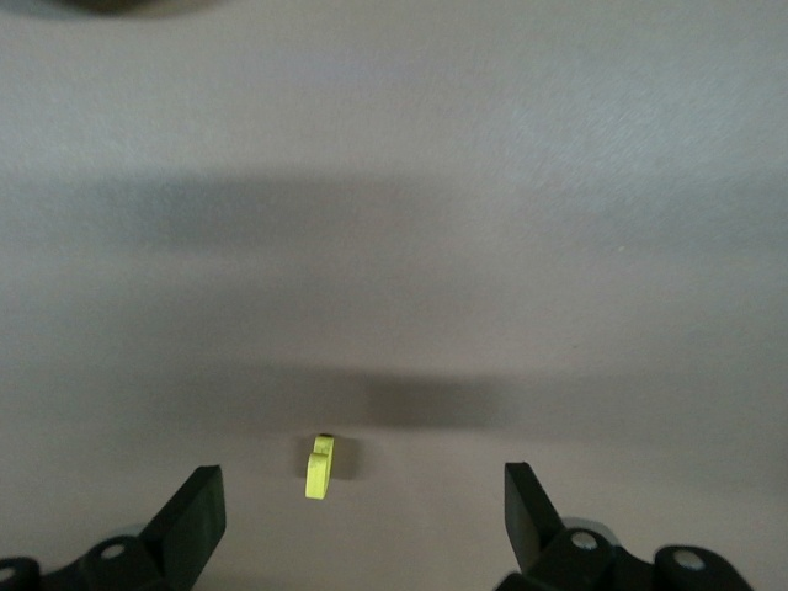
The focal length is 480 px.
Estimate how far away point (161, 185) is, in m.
0.203
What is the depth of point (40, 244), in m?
0.211
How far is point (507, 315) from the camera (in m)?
0.210
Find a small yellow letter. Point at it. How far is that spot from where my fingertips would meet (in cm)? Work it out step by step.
Where the fingertips would meet: at (365, 470), depth ≈ 16.4 cm
Small yellow letter: at (321, 468), depth ≈ 21.0 cm
Forward = object depth − fingertip depth = 21.0 − 16.4 = 4.6 cm
Right of the fingertips ≈ -2.2 cm
Down from the fingertips ≈ 1.6 cm
Distance = √(forward² + right² + down²) = √(4.6² + (-2.2)² + 1.6²) = 5.3 cm
